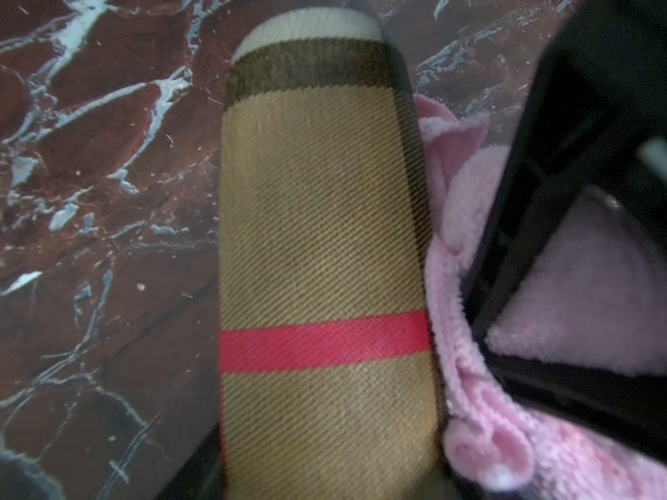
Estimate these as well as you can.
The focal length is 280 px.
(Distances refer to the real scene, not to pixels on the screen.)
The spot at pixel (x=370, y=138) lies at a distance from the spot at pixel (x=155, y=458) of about 12 cm.
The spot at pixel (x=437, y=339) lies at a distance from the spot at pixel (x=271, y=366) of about 4 cm.
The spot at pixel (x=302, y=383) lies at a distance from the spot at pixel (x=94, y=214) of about 12 cm.
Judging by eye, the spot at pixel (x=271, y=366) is 7 cm from the camera.
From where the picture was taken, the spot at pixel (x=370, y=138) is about 8 cm away.
